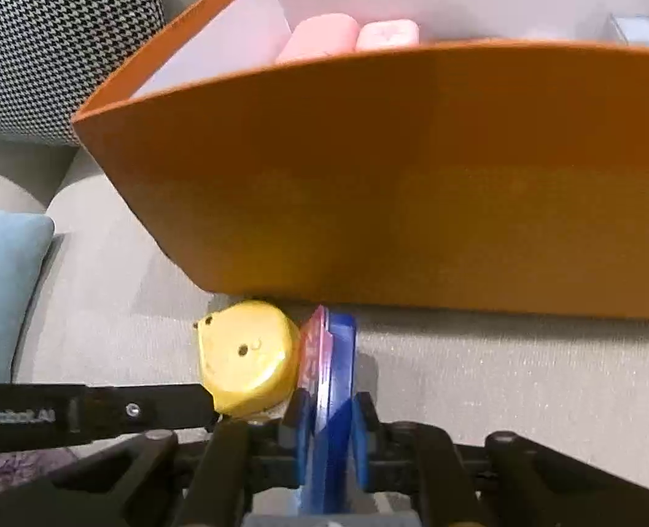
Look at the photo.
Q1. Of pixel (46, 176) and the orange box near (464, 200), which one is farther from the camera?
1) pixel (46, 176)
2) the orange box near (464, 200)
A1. 1

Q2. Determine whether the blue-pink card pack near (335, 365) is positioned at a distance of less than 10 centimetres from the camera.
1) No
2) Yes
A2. 1

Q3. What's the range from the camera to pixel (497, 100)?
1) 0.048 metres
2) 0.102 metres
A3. 2

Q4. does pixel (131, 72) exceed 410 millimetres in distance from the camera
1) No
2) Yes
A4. 1

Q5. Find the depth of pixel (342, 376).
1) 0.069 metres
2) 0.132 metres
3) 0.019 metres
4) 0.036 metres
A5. 2

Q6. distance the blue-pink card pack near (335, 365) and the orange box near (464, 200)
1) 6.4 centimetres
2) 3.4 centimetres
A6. 1

